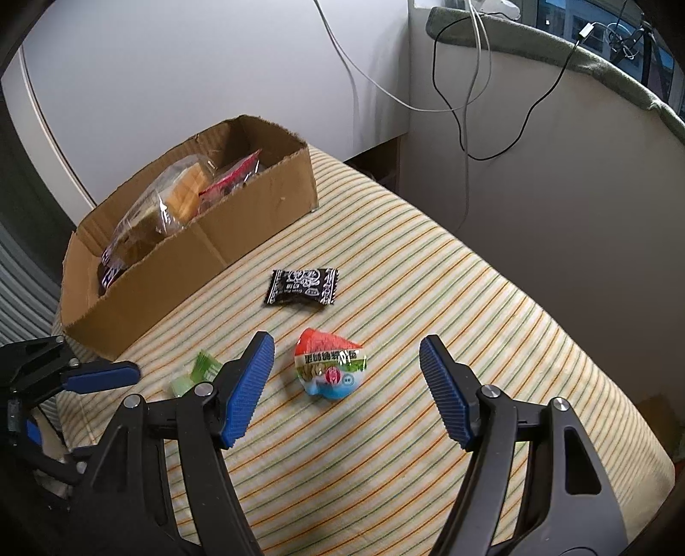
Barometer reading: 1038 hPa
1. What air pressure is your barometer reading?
My barometer reads 1038 hPa.
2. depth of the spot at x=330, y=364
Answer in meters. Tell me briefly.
That's 0.136 m.
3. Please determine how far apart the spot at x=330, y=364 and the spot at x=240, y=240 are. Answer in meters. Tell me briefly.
0.117 m or so.
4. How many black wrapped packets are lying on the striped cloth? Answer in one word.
One
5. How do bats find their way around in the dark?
Most bats use echolocation, making high-pitched calls and listening for the echoes.
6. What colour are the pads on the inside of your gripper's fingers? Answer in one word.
Blue
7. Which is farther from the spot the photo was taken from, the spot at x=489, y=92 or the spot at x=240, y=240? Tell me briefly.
The more distant is the spot at x=489, y=92.
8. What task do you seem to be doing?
I seem to be picking up small wrapped snacks from the table, perhaps to put them in the box.
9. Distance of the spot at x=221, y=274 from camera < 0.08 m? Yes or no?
no
